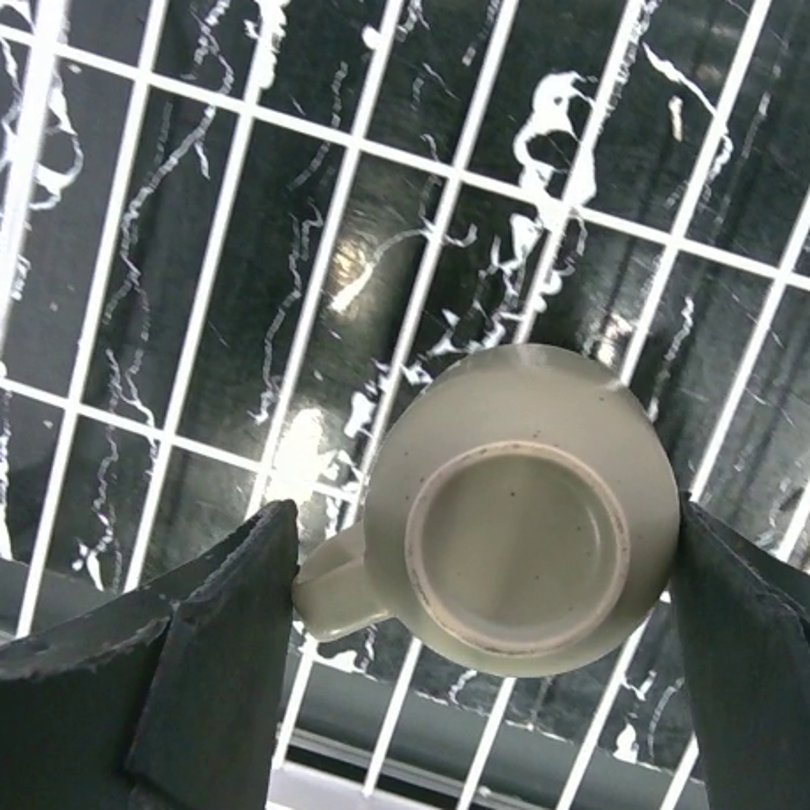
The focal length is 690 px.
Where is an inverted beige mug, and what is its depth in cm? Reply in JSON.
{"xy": [516, 549], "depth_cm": 11.9}
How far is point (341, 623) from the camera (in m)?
0.135
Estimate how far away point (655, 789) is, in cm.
23.7
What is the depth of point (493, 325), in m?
0.212
